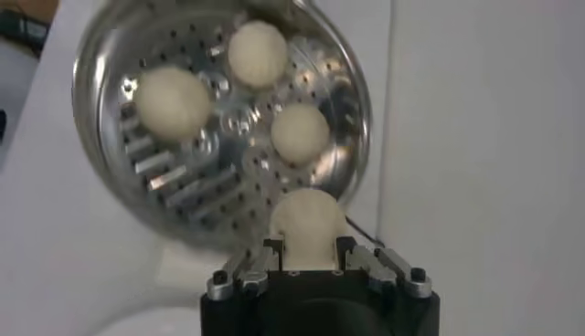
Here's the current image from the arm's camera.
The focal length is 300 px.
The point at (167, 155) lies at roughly 32.5 cm from the camera.
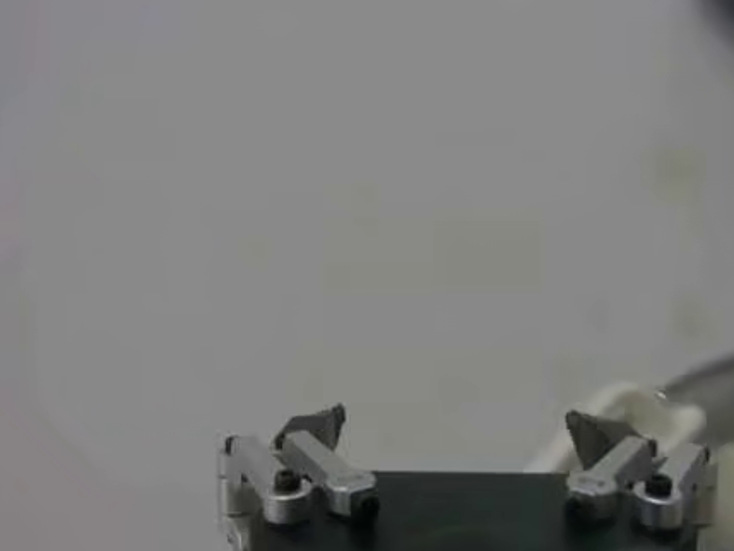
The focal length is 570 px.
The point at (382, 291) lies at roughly 66.1 cm from the camera.
